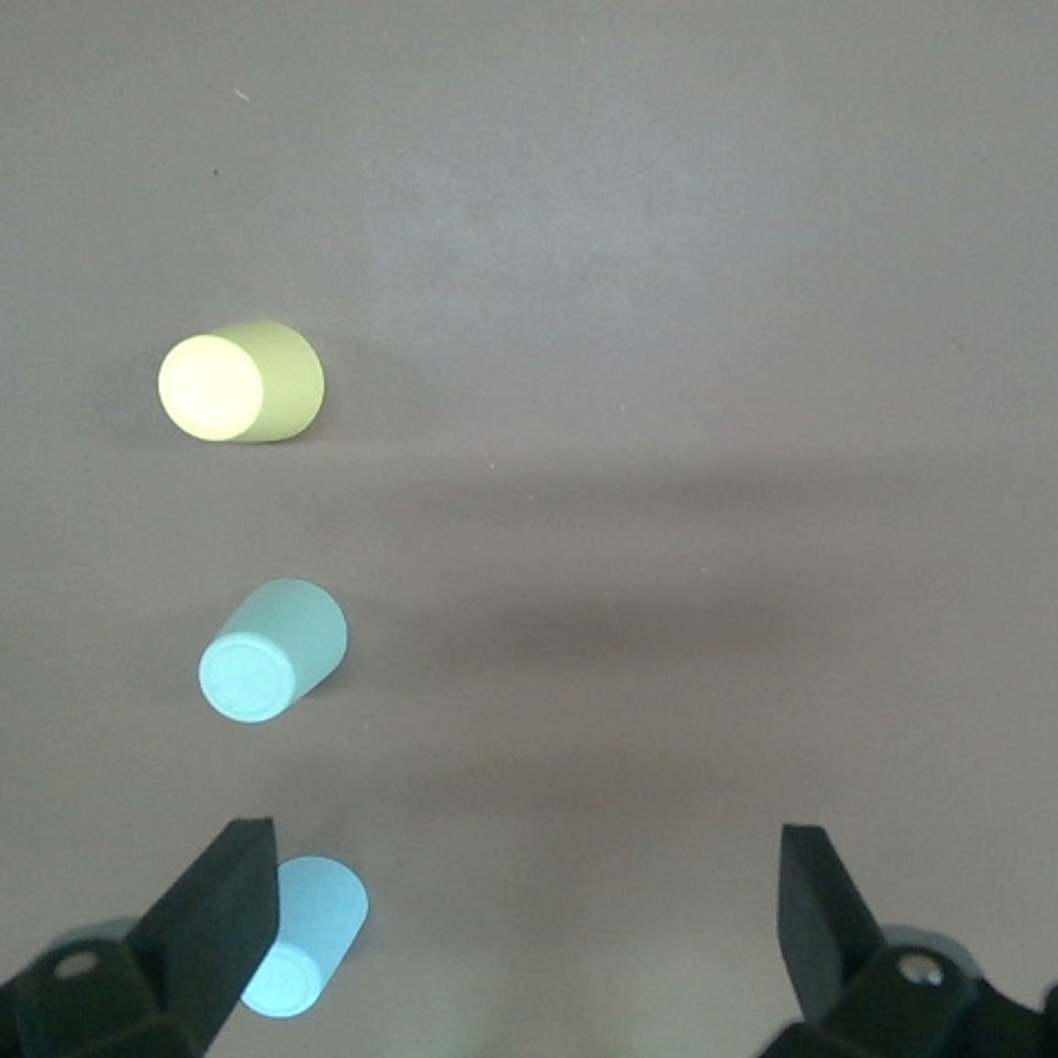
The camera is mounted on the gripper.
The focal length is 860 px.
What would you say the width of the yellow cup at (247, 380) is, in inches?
Around 2.6 in
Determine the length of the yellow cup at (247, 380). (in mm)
Around 97 mm
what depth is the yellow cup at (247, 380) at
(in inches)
Around 18.0 in
